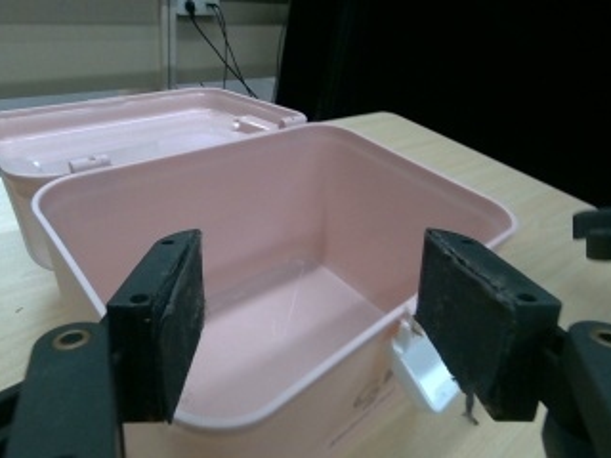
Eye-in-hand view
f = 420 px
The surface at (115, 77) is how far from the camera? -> 1504 millimeters
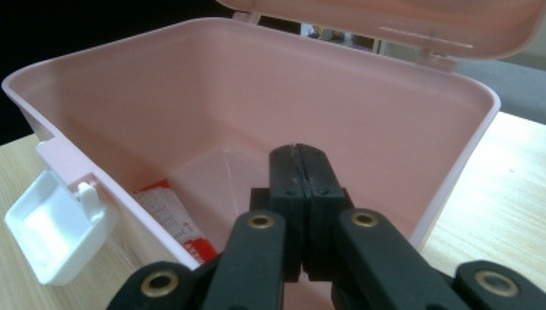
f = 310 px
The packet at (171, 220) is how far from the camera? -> 244 millimeters
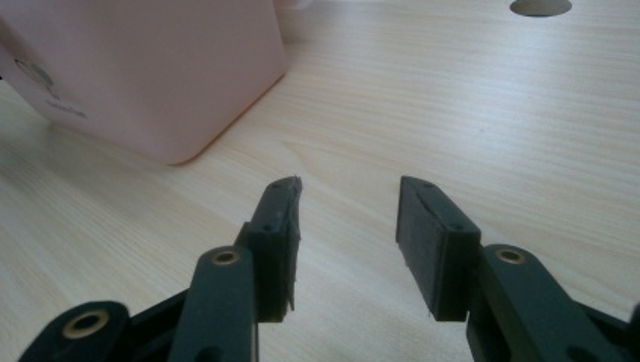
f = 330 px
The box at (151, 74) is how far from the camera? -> 192 millimeters
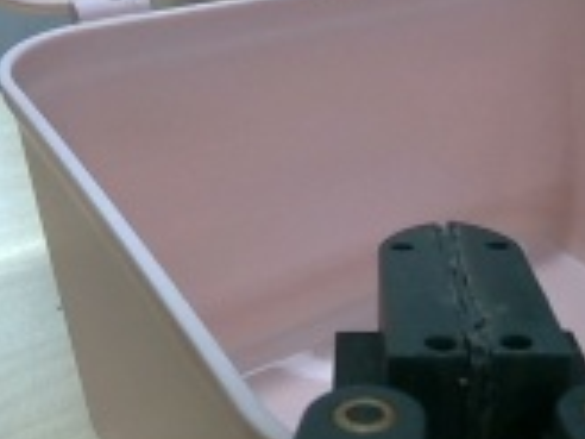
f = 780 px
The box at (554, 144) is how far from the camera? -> 307 millimeters
